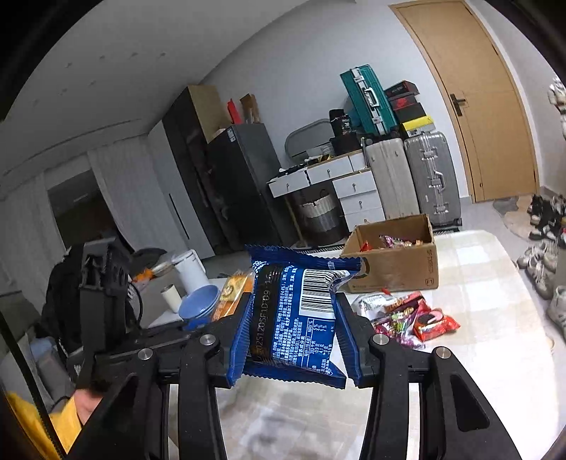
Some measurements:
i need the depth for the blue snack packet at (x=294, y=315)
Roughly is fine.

Approximately 0.11 m

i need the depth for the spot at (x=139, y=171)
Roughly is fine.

Approximately 2.99 m

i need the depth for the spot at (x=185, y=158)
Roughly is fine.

Approximately 2.79 m

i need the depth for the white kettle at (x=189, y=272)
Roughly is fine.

Approximately 1.11 m

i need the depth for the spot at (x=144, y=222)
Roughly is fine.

Approximately 3.10 m

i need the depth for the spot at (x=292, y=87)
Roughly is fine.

Approximately 2.07 m

